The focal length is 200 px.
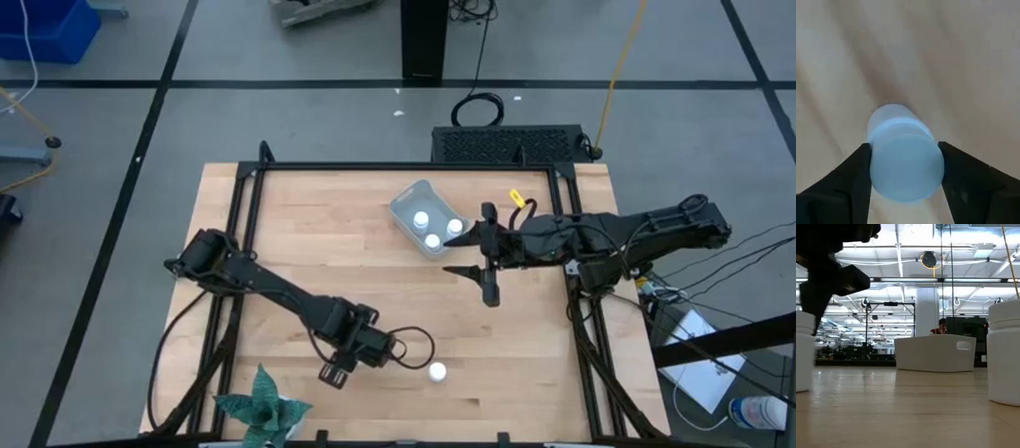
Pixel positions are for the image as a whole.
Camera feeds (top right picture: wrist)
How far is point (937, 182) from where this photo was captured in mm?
93

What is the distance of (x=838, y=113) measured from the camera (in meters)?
0.15

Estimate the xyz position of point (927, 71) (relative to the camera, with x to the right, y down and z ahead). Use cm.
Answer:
(1.4, -3.1, 15.7)

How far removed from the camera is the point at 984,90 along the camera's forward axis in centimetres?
17.0

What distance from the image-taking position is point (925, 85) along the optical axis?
0.16m

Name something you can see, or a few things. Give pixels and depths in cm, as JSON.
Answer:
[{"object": "white bottle", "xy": [904, 152], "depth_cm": 8.9}]

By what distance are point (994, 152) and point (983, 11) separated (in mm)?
114

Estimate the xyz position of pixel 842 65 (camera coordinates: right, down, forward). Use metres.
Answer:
(-0.048, -0.034, 0.143)

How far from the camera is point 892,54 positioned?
14.9cm

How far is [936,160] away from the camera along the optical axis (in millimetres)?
91

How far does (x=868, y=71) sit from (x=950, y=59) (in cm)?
6.3

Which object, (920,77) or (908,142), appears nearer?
(908,142)

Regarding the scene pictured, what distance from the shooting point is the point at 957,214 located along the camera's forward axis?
8.3cm

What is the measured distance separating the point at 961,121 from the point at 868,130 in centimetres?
8.0

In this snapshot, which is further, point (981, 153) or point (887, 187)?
point (981, 153)

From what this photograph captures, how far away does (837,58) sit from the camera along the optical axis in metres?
0.14

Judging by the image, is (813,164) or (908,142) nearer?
(908,142)

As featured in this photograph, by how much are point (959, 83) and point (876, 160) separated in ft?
0.34
